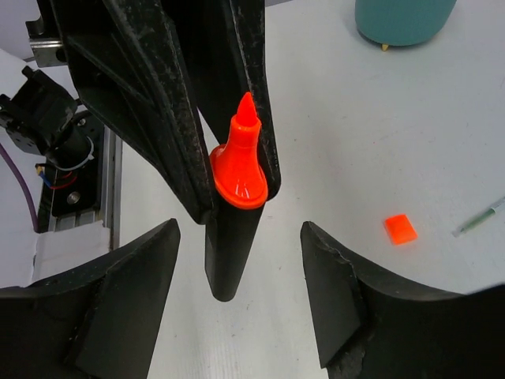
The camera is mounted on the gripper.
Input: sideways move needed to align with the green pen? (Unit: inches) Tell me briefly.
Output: Approximately 10.5 inches to the right.
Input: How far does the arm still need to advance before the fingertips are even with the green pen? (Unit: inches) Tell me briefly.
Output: That'd be 4.7 inches.
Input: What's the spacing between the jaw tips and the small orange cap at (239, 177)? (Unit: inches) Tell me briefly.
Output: I estimate 2.5 inches.
